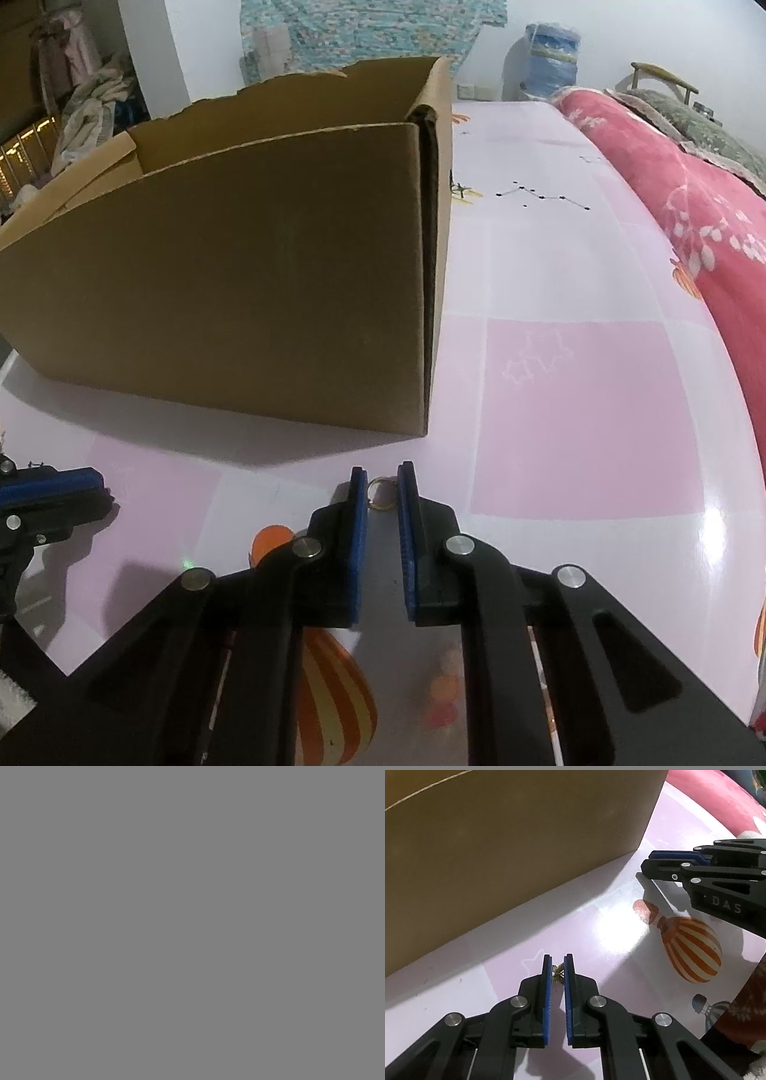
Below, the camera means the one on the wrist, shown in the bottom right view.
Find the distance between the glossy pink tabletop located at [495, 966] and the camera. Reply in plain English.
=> In camera coordinates, the glossy pink tabletop located at [495, 966] has a depth of 13.7 centimetres.
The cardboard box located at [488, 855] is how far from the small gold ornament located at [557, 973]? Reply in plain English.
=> The small gold ornament located at [557, 973] and the cardboard box located at [488, 855] sit about 8.1 centimetres from each other.
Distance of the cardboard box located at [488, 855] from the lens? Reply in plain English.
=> The distance between the lens and the cardboard box located at [488, 855] is 9.7 centimetres.
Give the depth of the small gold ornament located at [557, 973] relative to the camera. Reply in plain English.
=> The z-distance from the camera to the small gold ornament located at [557, 973] is 13.1 centimetres.
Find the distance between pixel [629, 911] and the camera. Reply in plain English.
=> Pixel [629, 911] appears at a camera distance of 16.5 centimetres.
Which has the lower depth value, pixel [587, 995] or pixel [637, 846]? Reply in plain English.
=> Between pixel [587, 995] and pixel [637, 846], the one closer to the camera is pixel [587, 995].
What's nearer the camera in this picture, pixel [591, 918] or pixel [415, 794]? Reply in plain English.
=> For pixel [591, 918] versus pixel [415, 794], closer to the camera is pixel [415, 794].
